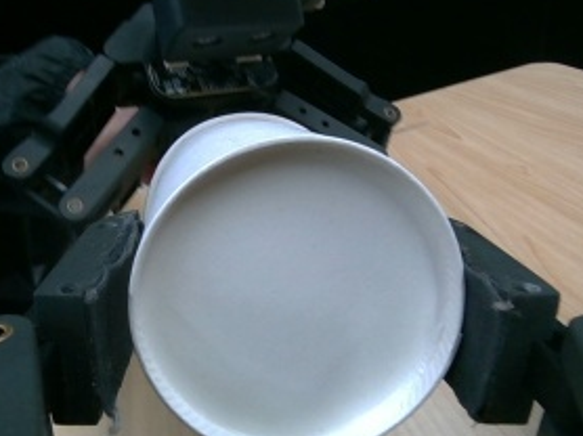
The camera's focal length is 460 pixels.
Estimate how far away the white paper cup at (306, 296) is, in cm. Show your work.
Physical size ≈ 5.7 cm
Edges: (135, 260), (457, 328)
Apparent size = √((457 − 135)² + (328 − 260)²) = 329 px
Depth = focal length × physical size / apparent size = 460 × 5.7 / 329 = 8.0 cm
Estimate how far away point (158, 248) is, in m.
0.078
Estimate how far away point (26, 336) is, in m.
0.066
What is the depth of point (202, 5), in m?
0.159
